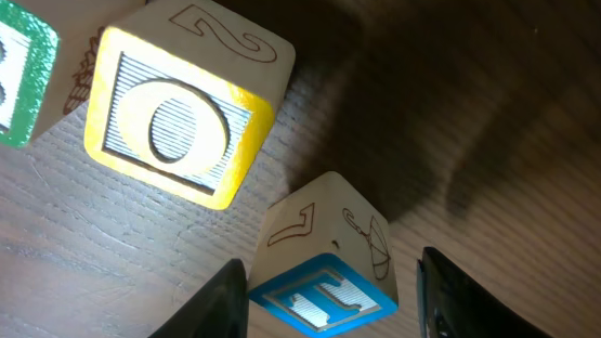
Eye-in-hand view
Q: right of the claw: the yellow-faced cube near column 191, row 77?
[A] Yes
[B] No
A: [B] No
